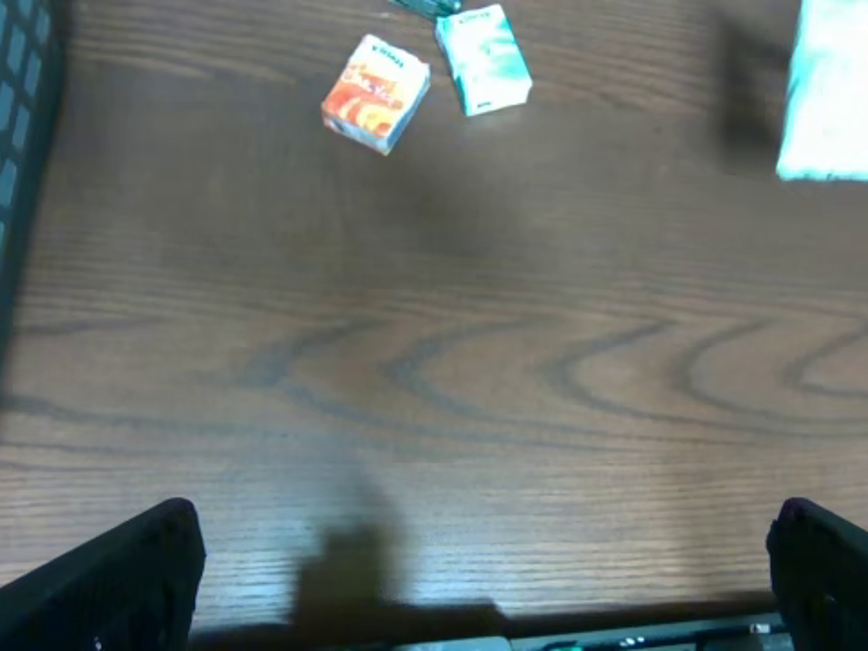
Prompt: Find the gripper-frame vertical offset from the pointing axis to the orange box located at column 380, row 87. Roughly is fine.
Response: 42 millimeters up.

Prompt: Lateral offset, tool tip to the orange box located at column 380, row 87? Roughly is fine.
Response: 70 millimeters to the left.

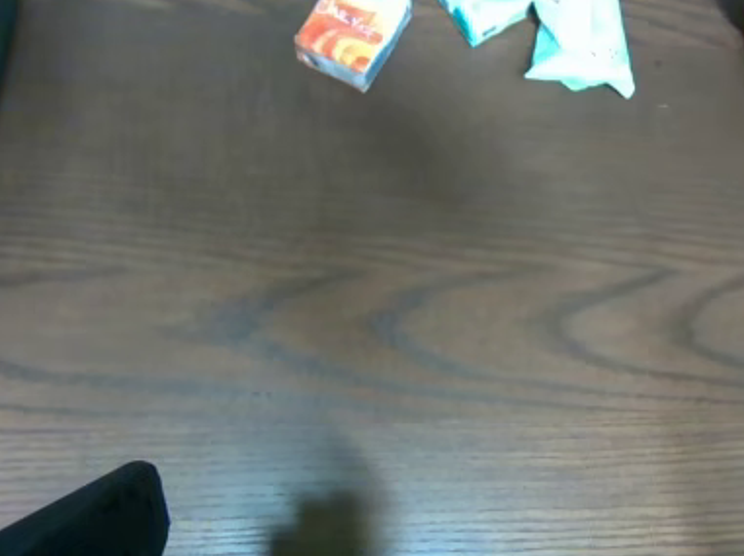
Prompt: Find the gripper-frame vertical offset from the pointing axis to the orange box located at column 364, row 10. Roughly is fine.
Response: 46 millimeters up.

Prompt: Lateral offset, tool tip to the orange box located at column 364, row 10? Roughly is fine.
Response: 67 millimeters to the left.

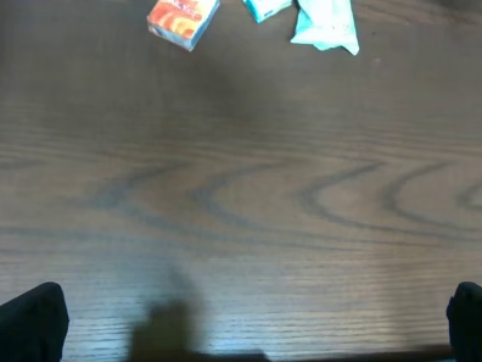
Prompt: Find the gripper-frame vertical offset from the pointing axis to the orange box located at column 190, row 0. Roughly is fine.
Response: 46 millimeters up.

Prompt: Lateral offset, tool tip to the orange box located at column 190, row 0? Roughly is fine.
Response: 67 millimeters to the left.

